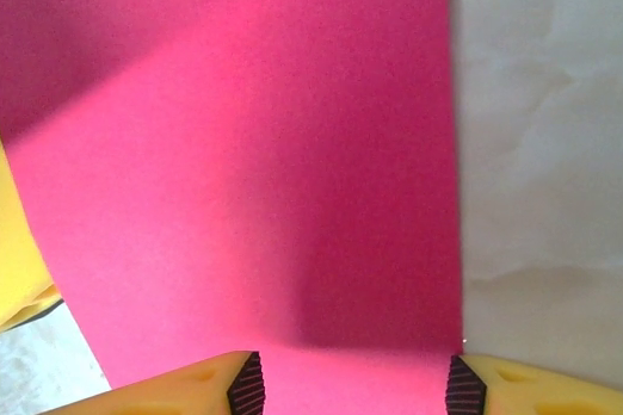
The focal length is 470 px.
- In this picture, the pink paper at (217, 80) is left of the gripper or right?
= left
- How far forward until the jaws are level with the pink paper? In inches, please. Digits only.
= 1.3
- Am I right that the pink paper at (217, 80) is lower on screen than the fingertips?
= no
